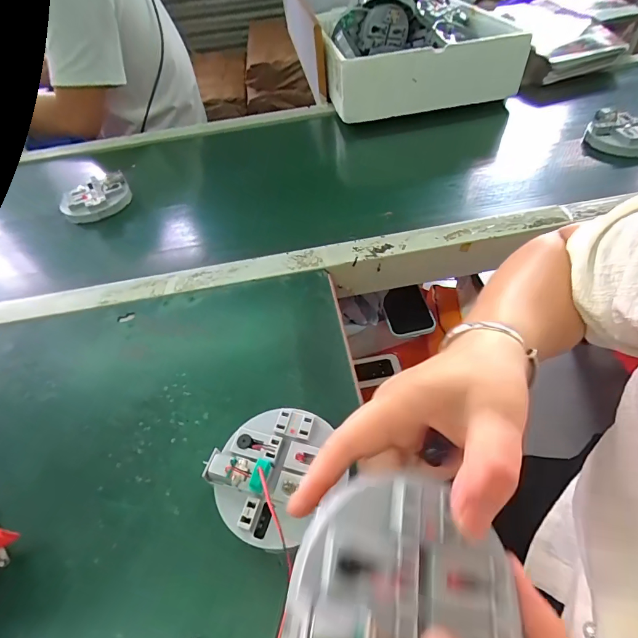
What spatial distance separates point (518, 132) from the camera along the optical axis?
29.74 inches

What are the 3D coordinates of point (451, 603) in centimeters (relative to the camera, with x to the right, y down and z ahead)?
(5.5, 11.9, 15.6)

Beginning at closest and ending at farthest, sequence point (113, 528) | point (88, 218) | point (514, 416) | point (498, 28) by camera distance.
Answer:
point (514, 416) → point (113, 528) → point (88, 218) → point (498, 28)

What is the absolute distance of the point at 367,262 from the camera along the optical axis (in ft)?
1.512

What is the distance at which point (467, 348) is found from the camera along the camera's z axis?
0.739ft

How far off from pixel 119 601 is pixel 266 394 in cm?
18.0

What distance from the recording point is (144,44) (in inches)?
29.53

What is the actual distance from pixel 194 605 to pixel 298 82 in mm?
2205

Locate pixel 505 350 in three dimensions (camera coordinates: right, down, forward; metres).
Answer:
(0.112, 0.019, 0.225)

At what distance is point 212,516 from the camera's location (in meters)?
0.286

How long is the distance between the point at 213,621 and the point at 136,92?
0.939m

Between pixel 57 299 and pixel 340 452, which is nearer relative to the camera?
pixel 340 452

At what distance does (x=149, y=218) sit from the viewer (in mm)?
986

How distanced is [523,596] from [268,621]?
0.163 meters

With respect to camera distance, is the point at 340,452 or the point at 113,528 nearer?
the point at 340,452

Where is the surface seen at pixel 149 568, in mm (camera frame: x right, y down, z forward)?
(-122, 181, 272)

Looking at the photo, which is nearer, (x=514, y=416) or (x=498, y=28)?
(x=514, y=416)

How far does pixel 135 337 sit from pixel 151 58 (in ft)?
2.227

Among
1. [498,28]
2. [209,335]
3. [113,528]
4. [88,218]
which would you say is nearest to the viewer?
[113,528]

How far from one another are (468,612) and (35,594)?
0.297 metres

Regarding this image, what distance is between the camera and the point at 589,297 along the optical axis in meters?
0.290

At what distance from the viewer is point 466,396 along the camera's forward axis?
18.8cm

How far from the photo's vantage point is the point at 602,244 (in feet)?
0.941
